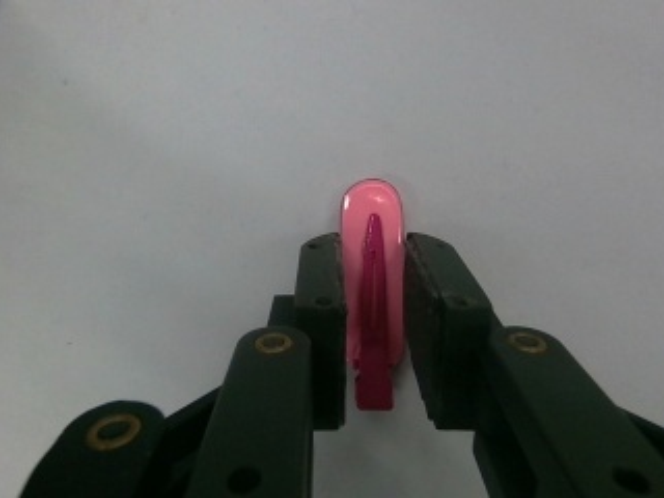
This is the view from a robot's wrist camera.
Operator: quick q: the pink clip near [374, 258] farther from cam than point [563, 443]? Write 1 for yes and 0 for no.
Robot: 1
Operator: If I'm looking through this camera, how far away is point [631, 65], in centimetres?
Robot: Roughly 11.1 centimetres.
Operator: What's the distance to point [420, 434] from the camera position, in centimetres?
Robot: It's about 11.2 centimetres away.
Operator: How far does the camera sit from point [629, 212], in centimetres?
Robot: The camera is 10.9 centimetres from point [629, 212].
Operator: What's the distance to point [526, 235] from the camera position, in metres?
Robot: It's roughly 0.112 metres from the lens.
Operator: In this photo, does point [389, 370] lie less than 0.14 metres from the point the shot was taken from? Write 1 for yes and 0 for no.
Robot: 1
